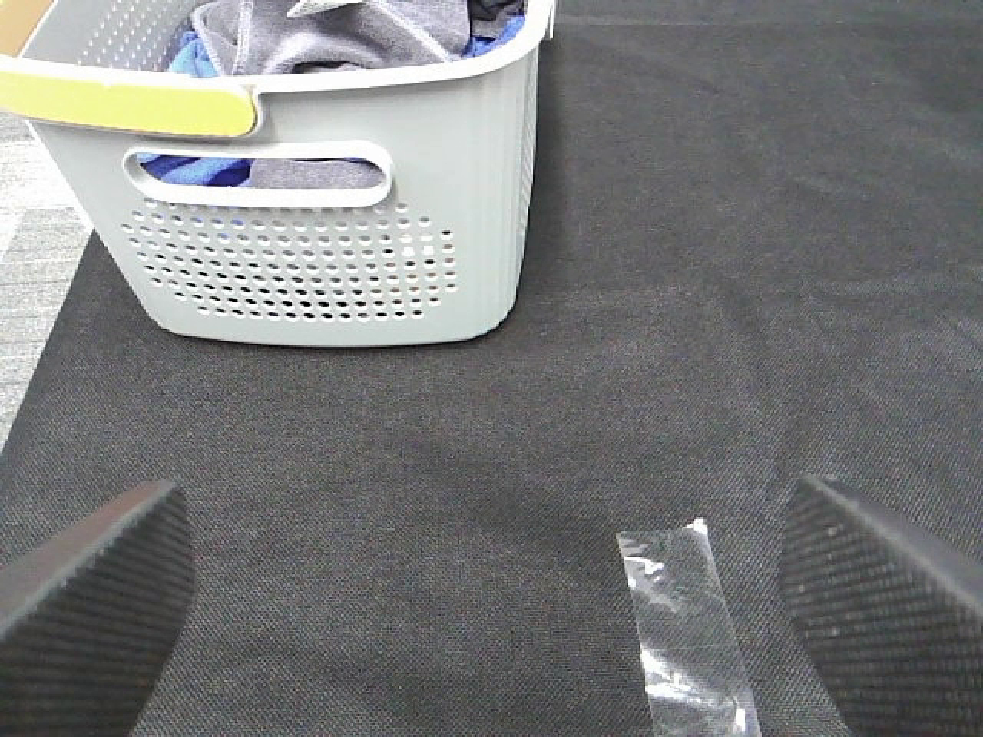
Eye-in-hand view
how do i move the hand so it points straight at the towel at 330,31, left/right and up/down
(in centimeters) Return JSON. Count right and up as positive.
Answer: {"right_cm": -8.8, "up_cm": 8.0}
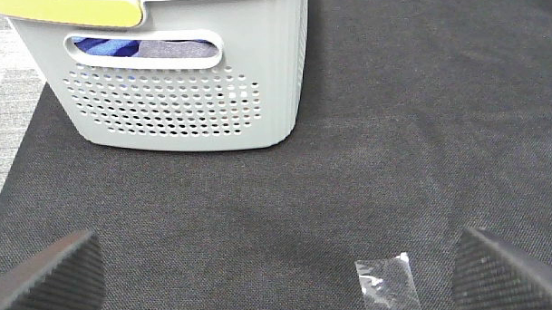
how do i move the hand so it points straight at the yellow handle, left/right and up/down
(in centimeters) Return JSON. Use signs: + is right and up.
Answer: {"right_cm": -14.0, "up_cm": 5.1}
